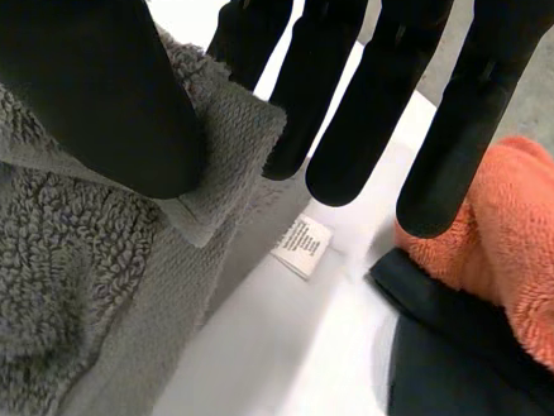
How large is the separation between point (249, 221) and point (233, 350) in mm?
73

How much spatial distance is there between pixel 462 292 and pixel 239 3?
7.85 inches

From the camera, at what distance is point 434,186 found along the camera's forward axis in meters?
0.117

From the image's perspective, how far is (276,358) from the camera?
8.54 inches

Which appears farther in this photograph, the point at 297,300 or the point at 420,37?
the point at 297,300

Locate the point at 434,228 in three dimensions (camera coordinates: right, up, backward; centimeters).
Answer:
(3.7, -0.5, -11.9)

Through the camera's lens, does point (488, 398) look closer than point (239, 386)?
No

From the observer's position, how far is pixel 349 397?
0.224 metres

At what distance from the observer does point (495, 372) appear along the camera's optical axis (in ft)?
0.791

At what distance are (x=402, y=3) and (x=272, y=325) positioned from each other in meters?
0.152

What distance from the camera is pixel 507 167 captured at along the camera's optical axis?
270mm

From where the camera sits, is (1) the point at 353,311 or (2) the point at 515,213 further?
(1) the point at 353,311

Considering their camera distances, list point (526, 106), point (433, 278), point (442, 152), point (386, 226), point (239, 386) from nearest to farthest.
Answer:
1. point (442, 152)
2. point (239, 386)
3. point (433, 278)
4. point (386, 226)
5. point (526, 106)

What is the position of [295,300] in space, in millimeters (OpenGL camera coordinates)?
(9, -46, -246)

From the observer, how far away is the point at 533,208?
214mm

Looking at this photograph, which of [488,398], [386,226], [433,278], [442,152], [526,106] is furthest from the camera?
[526,106]

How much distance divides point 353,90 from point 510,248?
112 mm

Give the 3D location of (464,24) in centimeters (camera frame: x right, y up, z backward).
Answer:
(21.1, 20.6, -56.4)

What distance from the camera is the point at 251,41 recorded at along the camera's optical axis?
128 mm

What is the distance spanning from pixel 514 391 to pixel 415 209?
16.5cm

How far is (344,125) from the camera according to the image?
12.8 cm

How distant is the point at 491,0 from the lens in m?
0.107

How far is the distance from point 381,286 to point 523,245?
0.100 metres
